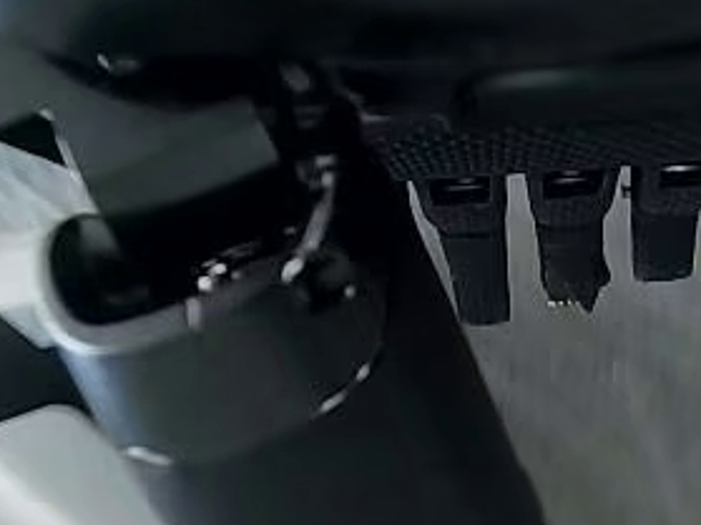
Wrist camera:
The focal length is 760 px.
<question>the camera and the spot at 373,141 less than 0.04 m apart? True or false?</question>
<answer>false</answer>
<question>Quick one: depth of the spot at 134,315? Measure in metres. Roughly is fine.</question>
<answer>0.06</answer>
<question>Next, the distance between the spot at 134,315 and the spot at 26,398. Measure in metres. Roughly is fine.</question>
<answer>0.64</answer>
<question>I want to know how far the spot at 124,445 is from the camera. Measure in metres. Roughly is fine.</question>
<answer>0.06</answer>
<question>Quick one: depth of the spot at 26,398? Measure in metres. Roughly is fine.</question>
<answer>0.65</answer>
